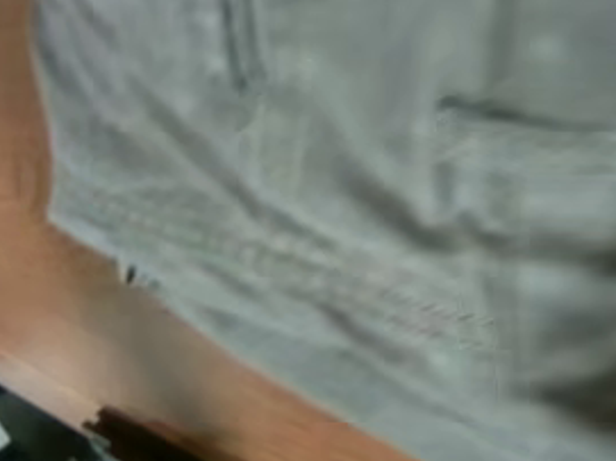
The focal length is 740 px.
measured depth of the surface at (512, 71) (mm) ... 155
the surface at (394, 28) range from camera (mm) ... 172
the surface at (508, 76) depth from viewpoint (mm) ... 156
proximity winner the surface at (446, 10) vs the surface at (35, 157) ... surface at (446, 10)
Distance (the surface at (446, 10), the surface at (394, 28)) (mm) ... 15
